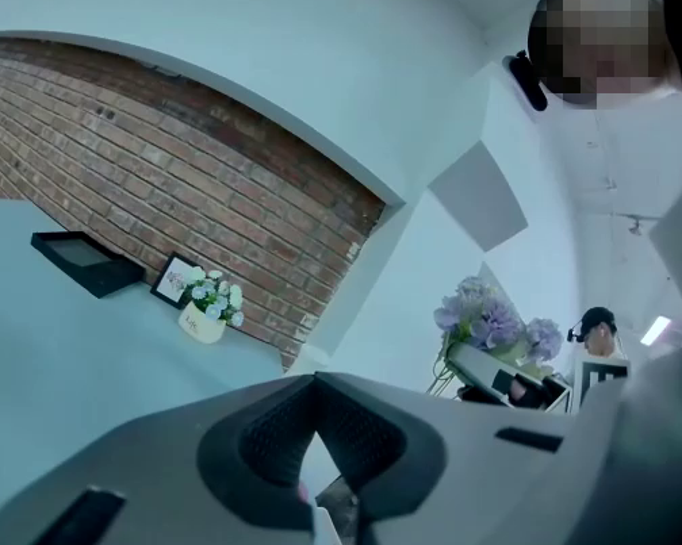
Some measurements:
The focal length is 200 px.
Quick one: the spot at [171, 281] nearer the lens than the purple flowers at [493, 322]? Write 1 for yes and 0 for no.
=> 0
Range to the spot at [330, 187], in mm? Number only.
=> 699
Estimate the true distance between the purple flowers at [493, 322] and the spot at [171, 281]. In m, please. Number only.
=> 0.752
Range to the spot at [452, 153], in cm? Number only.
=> 55.8
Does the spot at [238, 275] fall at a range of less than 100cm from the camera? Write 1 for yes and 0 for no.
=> 1
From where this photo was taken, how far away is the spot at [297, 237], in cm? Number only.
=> 68.3
